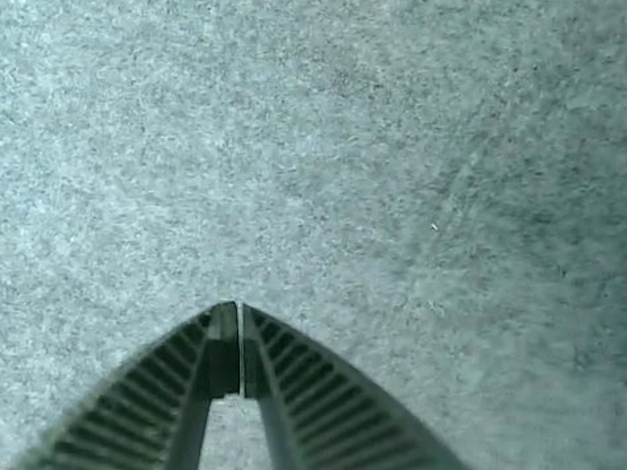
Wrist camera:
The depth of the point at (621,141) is 26.9 cm.
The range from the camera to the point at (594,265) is 27.0 cm.
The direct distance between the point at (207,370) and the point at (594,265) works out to 21.0 cm.
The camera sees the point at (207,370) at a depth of 11.8 cm.
